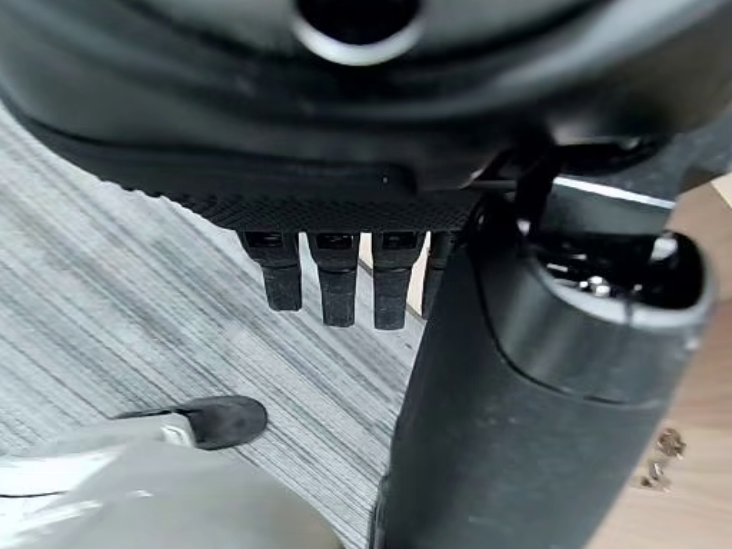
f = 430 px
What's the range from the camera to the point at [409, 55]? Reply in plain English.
Roughly 4.8 centimeters.
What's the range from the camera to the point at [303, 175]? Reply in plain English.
Roughly 6.3 centimeters.
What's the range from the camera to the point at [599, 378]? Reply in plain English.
Roughly 5.7 centimeters.
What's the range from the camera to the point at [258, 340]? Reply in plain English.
Roughly 57.7 centimeters.
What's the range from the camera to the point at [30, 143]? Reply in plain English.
Roughly 54.7 centimeters.
